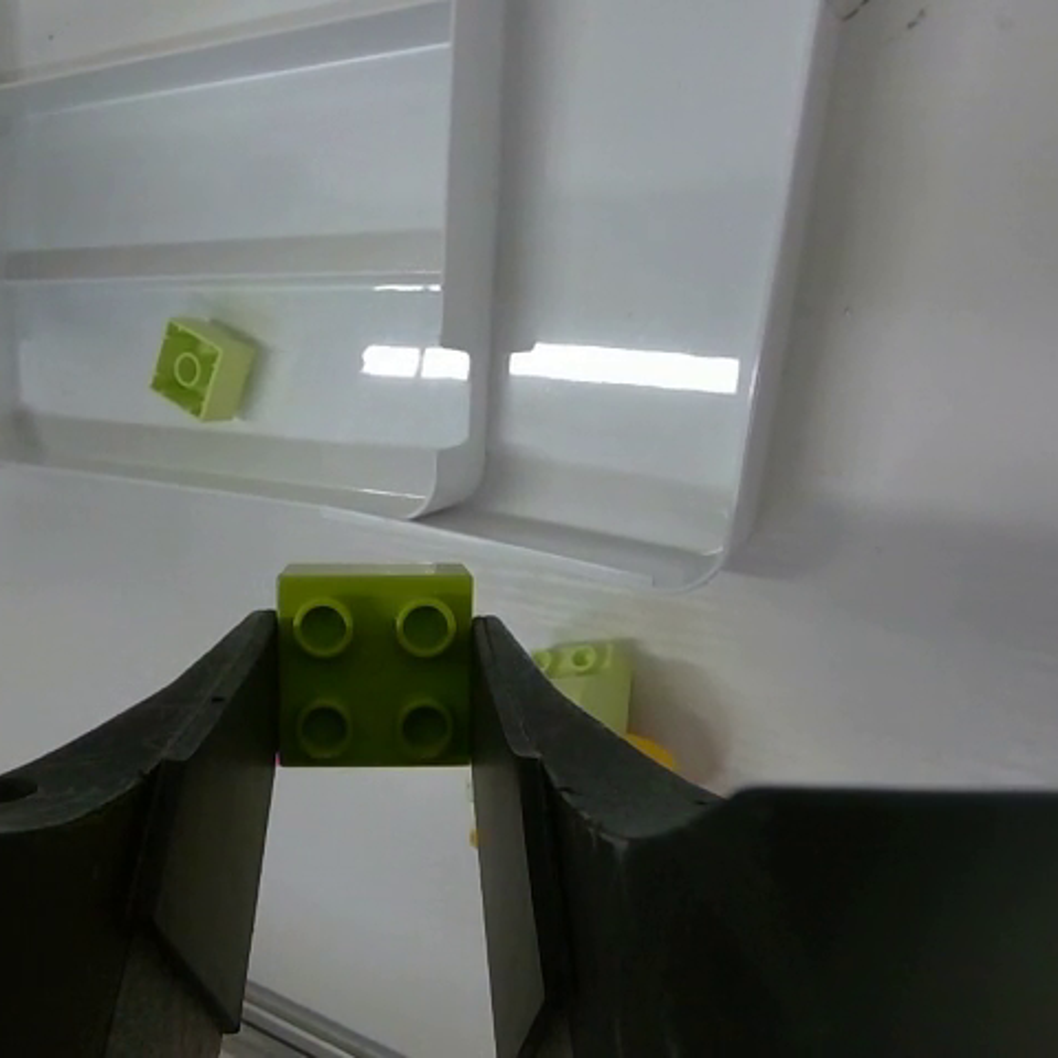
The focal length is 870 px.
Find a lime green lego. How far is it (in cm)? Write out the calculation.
Position in the image: (373, 638)
Opposite edges: (374, 567), (374, 765)
Size in the image = 765 - 567 = 198 px
Physical size ≈ 3.2 cm
Depth = focal length × physical size / size in the image = 870 × 3.2 / 198 = 14.1 cm
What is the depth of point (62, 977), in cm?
6.0
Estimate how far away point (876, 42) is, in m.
0.23
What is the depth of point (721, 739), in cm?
28.2
